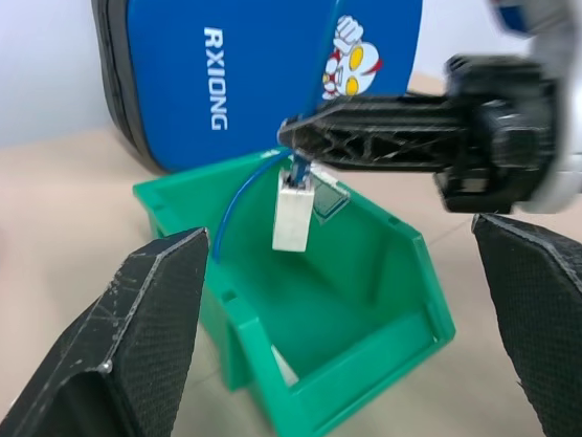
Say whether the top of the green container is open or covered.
The top of the green container is open.
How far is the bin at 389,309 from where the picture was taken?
The distance between the lens and the bin at 389,309 is 0.25 m.
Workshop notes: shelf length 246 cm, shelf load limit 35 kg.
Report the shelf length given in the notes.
The shelf length is 246 cm.
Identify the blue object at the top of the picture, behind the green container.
It is a blue case or bag with RXIONG printed on it.
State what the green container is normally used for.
Holding or storing small items
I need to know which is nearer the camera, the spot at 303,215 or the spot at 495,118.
Checking the spot at 303,215 against the spot at 495,118, the one with less depth is the spot at 495,118.
